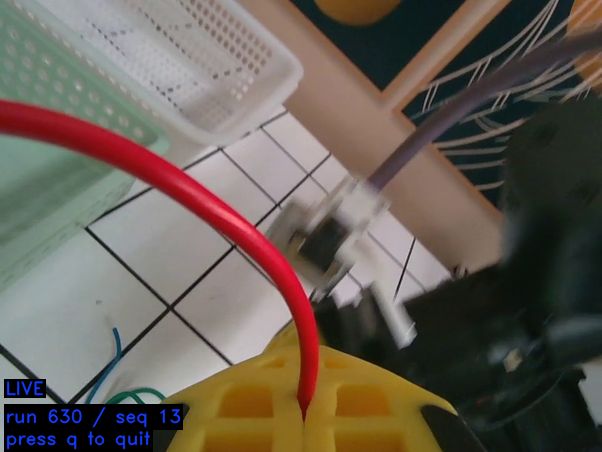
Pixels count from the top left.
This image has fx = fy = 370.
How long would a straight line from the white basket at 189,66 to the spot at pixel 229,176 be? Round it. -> 19 centimeters
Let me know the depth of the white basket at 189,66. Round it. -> 51 centimeters
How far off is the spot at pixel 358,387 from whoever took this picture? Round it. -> 7 centimeters
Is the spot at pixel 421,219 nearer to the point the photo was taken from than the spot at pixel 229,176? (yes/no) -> no
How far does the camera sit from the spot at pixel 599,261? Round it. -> 11 centimeters
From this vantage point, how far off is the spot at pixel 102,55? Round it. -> 28 centimeters
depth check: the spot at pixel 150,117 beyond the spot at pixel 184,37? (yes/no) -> no
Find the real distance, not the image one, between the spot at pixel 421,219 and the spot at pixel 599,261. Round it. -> 57 centimeters
